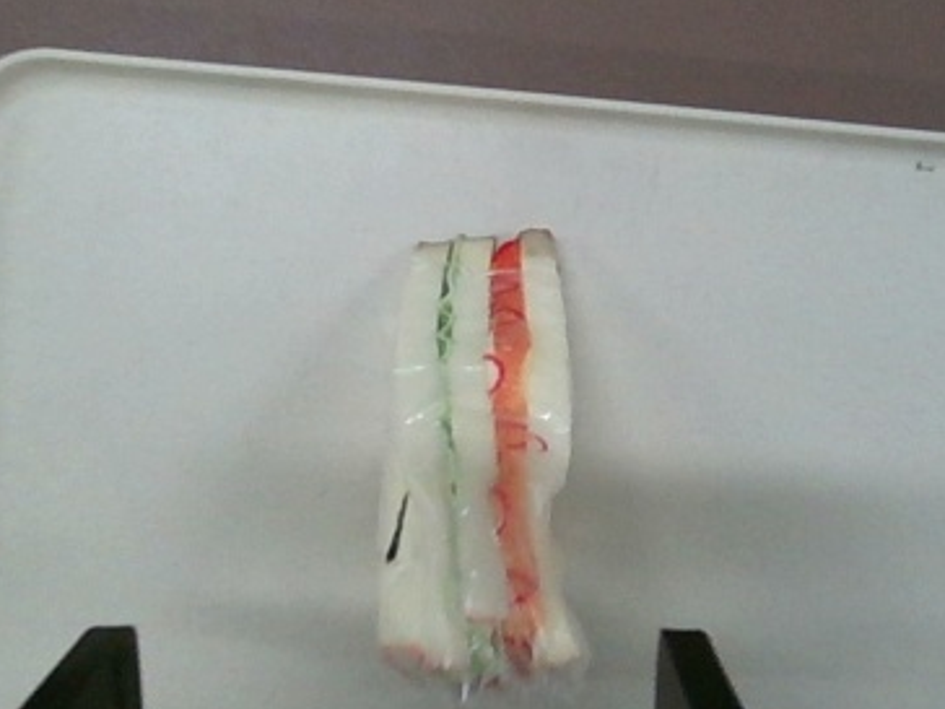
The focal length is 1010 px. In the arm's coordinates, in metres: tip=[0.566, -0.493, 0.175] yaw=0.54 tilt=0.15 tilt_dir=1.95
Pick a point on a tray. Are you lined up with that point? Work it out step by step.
Tray: at (826, 318)
Spot straight below the gripper: (423, 517)
Error right in the image ~ 0.131 m
Error up in the image ~ 0.051 m
Image right, in the arm's axes = (cos(yaw), sin(yaw)) = (cos(0.54), sin(0.54)) = (0.858, 0.514)
Image up, in the arm's axes = (-sin(yaw), cos(yaw)) = (-0.514, 0.858)
Move = error right * image right + error up * image up = 0.131 * (0.858, 0.514) + 0.051 * (-0.514, 0.858) = (0.086, 0.111) m
Target = tip + move = (0.566, -0.493) + (0.086, 0.111) = (0.652, -0.382) m
Distance to move = sqrt(0.086**2 + 0.111**2) = 0.140 m
Lined up (within 0.02 m)? 0.140 >= 0.02, so no
